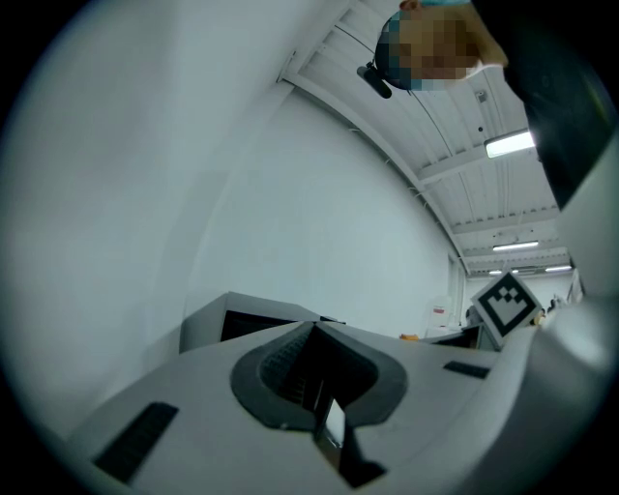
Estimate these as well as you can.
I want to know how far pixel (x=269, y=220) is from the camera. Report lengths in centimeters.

76 cm

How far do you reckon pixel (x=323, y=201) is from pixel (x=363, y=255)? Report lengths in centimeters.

52 cm

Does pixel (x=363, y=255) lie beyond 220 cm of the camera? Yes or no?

No

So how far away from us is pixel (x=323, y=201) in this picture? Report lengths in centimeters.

98 cm

